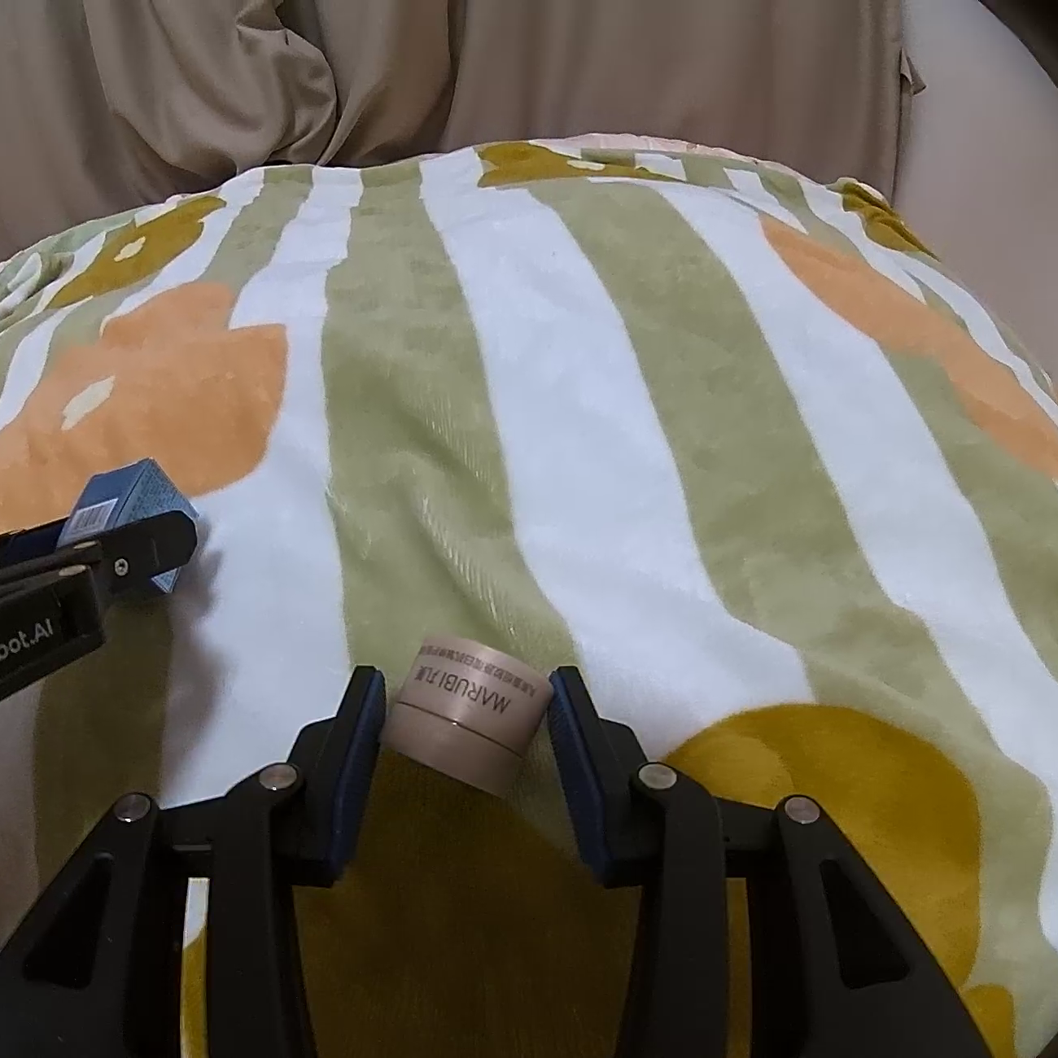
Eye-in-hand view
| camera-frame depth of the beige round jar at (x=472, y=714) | 10.0 cm. |
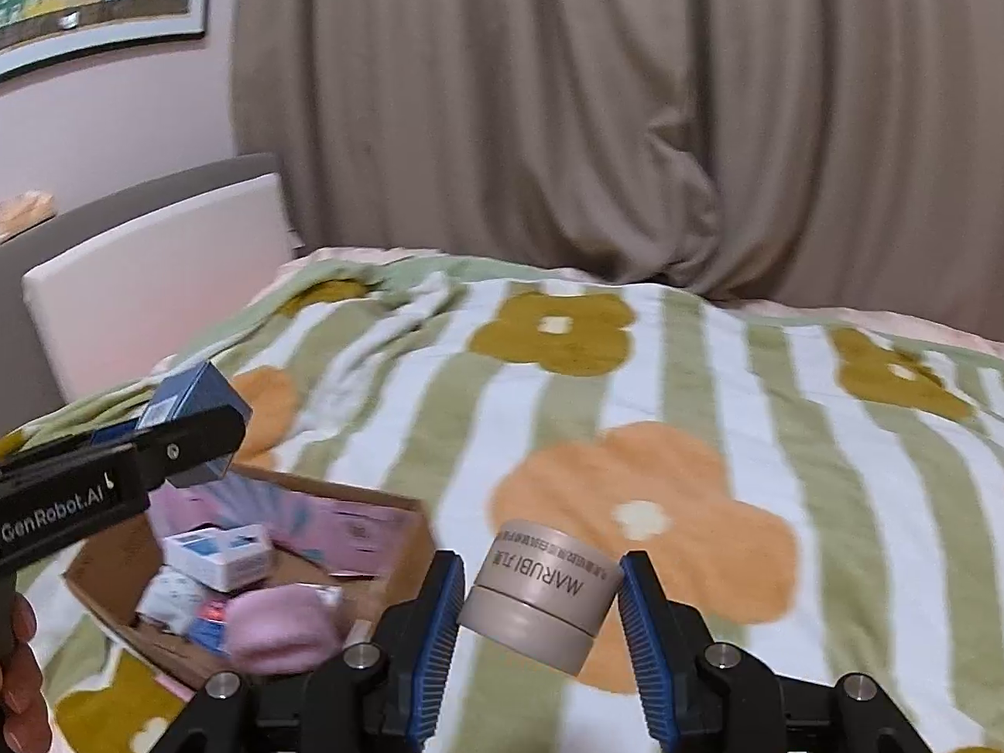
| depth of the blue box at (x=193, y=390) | 15.4 cm. |
